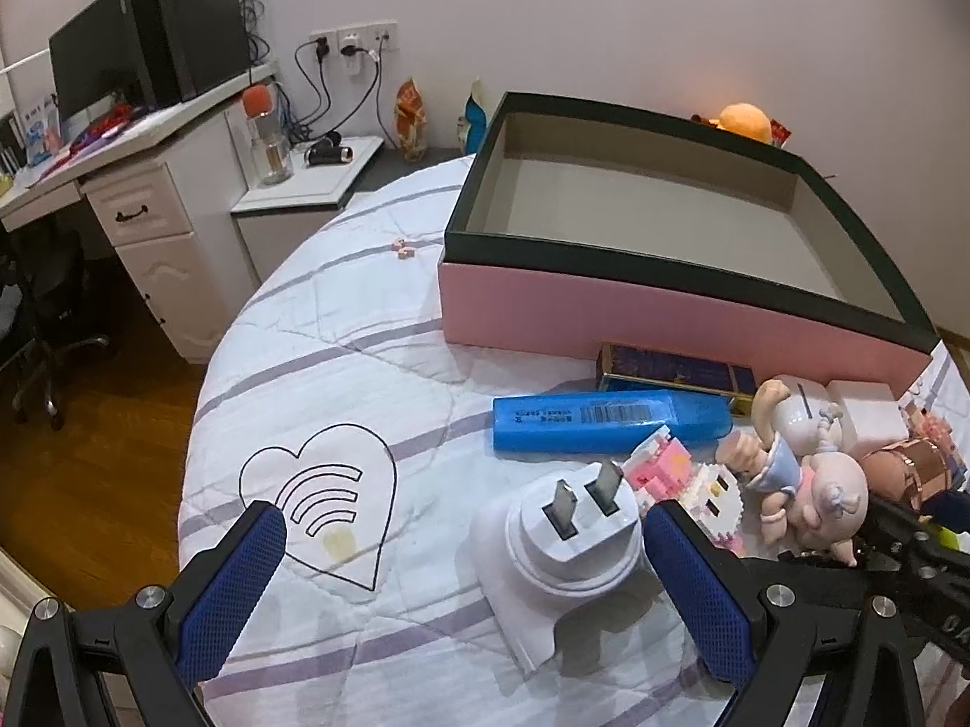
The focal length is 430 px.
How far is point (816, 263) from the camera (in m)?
0.246
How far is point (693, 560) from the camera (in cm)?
7.9
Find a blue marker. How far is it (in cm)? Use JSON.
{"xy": [559, 422], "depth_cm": 16.1}
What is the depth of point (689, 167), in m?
0.307
